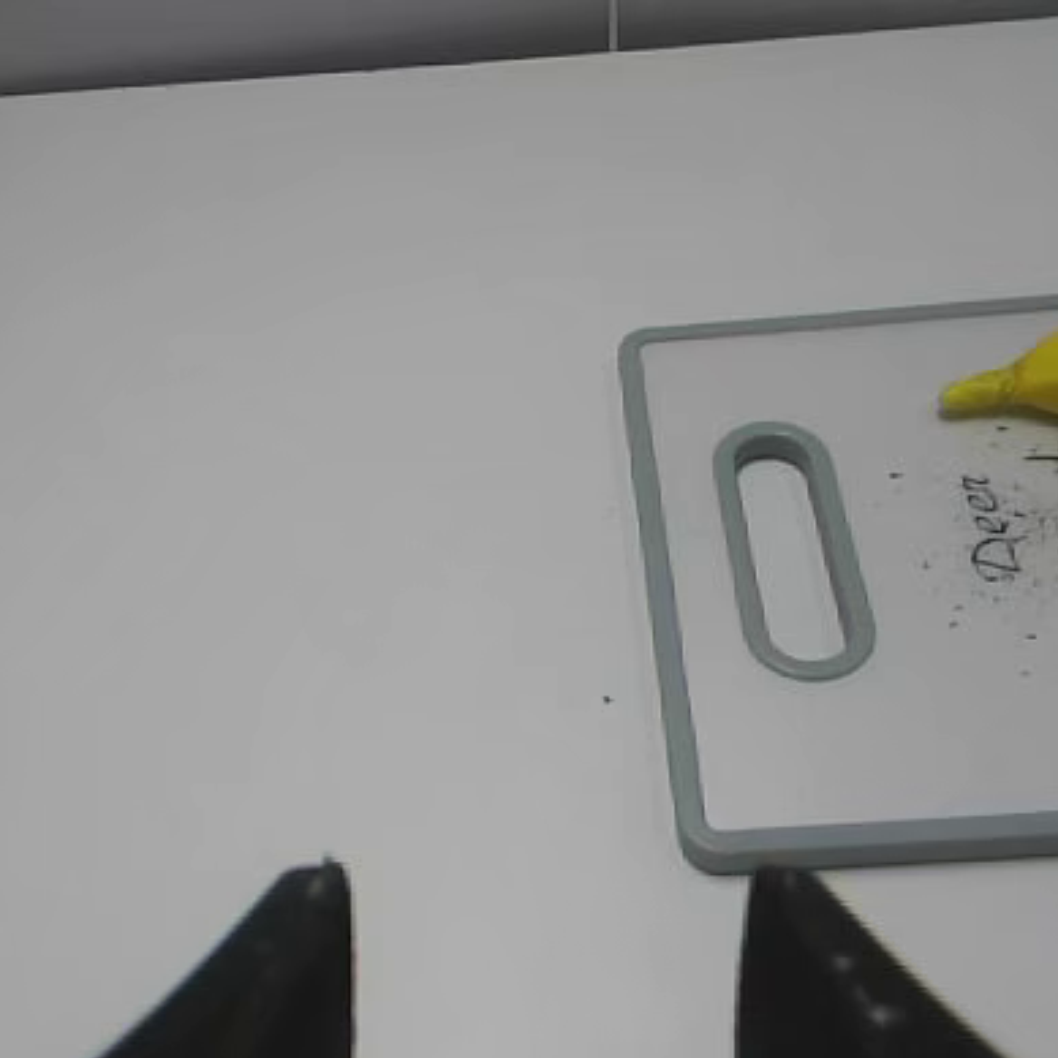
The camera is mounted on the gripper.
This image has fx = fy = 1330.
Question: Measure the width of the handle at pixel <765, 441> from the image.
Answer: 3.9 centimeters.

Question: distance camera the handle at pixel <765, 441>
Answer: 46.3 centimeters.

